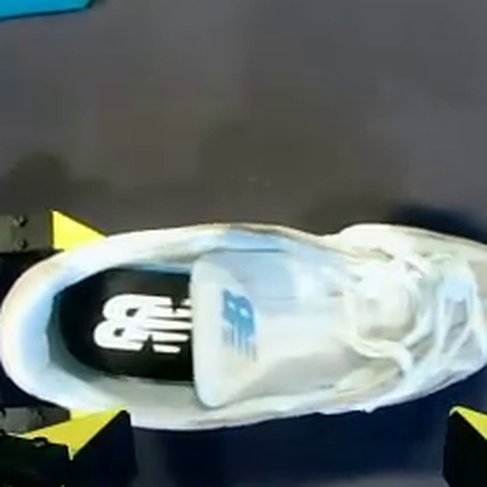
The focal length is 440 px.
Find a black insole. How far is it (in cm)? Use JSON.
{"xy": [127, 316], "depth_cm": 20.6}
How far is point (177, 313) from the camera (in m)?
0.21
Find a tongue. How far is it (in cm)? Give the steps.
Pixel: (270, 316)
Edges: (193, 333), (345, 311)
Size in pixels = sqrt((345 - 193)**2 + (333 - 311)**2) = 154 px
Physical size ~ 6.3 cm
Distance from the camera = focal length * physical size / size in pixels = 440 * 6.3 / 154 = 18.0 cm
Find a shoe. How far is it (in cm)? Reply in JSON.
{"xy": [210, 326], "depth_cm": 16.3}
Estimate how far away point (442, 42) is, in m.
0.31
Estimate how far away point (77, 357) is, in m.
0.20
